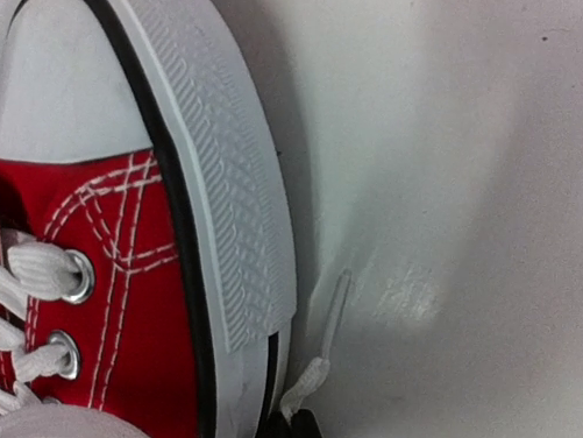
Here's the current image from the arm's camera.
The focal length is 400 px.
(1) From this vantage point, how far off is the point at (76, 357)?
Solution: Around 6.8 cm.
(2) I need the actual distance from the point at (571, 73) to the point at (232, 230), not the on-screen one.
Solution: About 7.3 cm.
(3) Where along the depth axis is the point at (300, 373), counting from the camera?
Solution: 9.3 cm.
